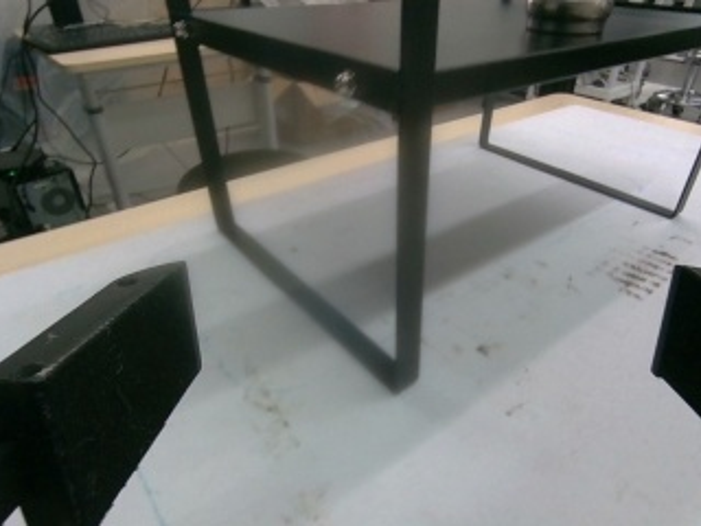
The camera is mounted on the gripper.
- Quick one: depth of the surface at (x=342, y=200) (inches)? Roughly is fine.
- About 16 inches
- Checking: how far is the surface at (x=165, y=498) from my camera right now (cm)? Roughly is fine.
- About 20 centimeters
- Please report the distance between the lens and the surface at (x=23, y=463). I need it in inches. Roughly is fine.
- About 2 inches
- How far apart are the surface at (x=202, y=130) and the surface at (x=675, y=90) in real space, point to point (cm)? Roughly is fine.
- About 323 centimeters
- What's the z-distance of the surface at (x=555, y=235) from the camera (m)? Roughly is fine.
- About 0.36 meters
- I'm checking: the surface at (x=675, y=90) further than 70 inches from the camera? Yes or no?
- Yes
